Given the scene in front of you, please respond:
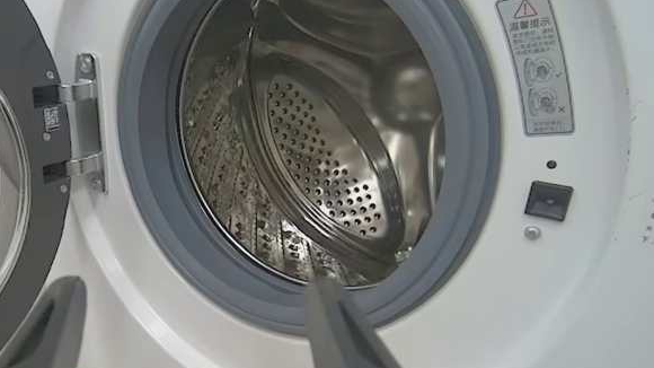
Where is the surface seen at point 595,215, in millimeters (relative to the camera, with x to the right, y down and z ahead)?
(152, 20, 371)

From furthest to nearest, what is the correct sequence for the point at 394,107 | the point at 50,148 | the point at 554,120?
the point at 394,107 → the point at 50,148 → the point at 554,120

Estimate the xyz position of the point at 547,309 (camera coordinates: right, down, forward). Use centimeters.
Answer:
(13.9, 8.3, 39.6)

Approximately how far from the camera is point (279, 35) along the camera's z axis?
2.724 feet

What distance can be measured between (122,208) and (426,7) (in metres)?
0.341

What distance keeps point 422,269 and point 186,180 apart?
0.289 m

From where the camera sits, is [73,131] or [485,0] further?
[73,131]

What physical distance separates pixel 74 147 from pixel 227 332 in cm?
24.2

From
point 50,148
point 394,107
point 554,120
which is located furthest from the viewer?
point 394,107

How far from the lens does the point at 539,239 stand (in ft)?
1.283

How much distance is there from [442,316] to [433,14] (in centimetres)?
20.9

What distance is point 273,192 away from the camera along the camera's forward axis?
0.859 m

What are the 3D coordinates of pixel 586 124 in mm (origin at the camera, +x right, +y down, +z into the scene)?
(143, -31, 365)

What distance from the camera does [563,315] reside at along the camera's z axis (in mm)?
386

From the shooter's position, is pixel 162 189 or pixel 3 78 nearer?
pixel 3 78

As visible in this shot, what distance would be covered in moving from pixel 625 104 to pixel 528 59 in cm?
5.7

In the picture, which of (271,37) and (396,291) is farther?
(271,37)

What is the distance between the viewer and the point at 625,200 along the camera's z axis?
0.350 meters

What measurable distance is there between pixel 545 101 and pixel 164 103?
342mm

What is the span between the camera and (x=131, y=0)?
485 millimetres

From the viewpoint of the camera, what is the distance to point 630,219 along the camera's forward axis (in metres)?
0.351

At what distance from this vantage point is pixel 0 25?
0.437 m

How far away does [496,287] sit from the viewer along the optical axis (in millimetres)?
411
